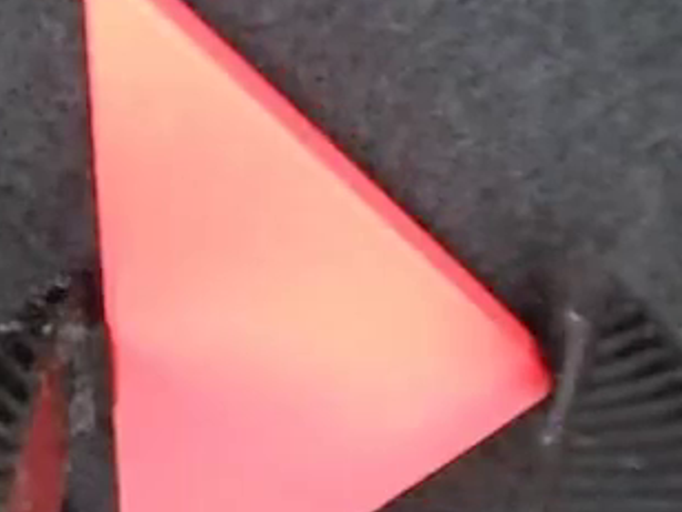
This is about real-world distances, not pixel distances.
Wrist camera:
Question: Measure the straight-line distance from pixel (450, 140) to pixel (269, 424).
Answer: around 3.8 cm

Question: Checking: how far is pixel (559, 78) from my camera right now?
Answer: around 10.5 cm

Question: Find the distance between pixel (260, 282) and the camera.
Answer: around 10.8 cm

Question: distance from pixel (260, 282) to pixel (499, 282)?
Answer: around 2.8 cm

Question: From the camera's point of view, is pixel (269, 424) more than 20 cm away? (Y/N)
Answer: N

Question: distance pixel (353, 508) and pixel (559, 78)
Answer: around 5.6 cm

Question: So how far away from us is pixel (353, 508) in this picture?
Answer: around 12.4 cm

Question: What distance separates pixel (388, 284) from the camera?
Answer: around 10.9 cm

